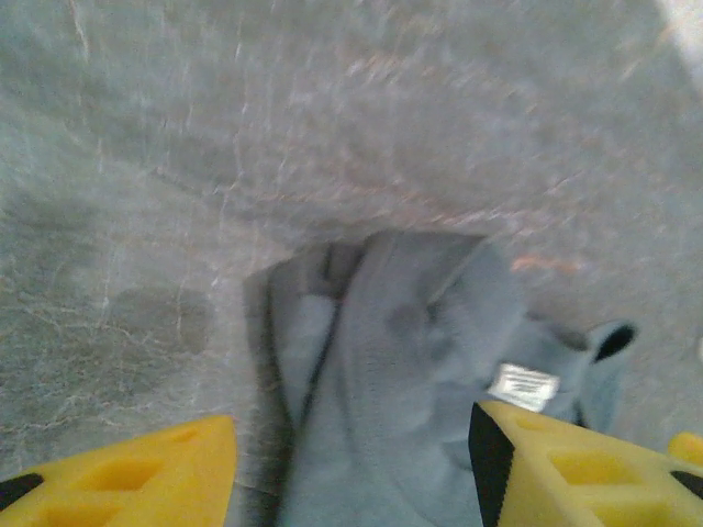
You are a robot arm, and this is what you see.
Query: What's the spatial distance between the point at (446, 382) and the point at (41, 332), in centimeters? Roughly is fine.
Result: It's about 14 cm.
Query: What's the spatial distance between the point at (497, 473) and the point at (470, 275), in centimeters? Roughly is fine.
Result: It's about 9 cm.
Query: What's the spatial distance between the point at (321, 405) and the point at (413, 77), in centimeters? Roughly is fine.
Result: It's about 15 cm.
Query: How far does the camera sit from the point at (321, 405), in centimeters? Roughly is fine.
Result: The camera is 15 cm from the point at (321, 405).
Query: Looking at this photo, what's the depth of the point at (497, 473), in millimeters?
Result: 77 mm, roughly.
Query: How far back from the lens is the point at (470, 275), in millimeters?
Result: Its depth is about 157 mm.
